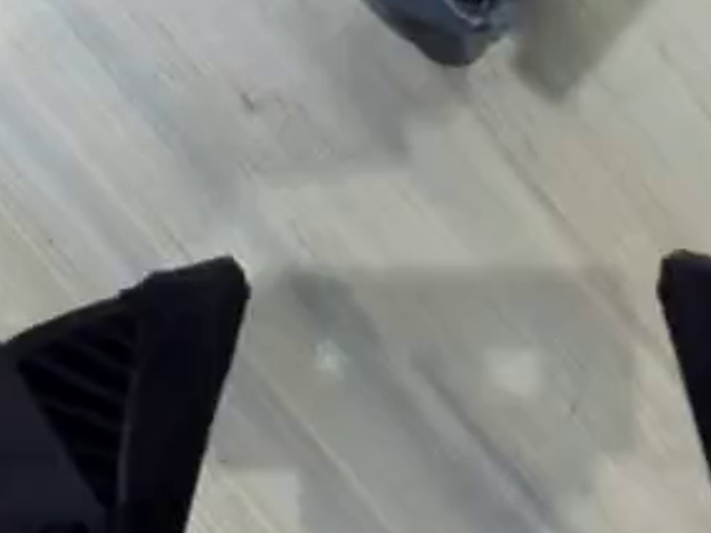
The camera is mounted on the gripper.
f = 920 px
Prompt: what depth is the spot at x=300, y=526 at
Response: about 42.2 cm

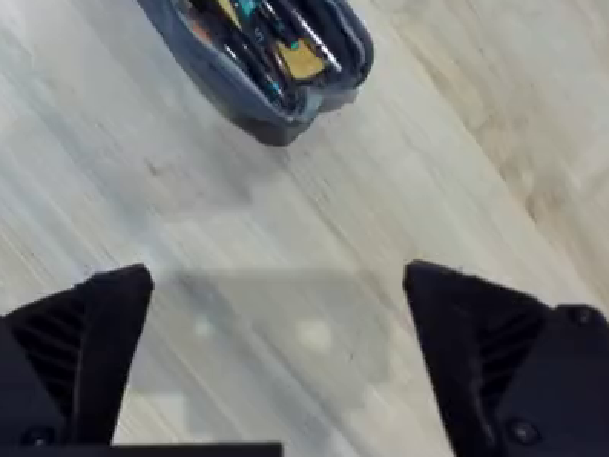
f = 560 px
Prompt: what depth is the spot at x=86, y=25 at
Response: about 39.1 cm

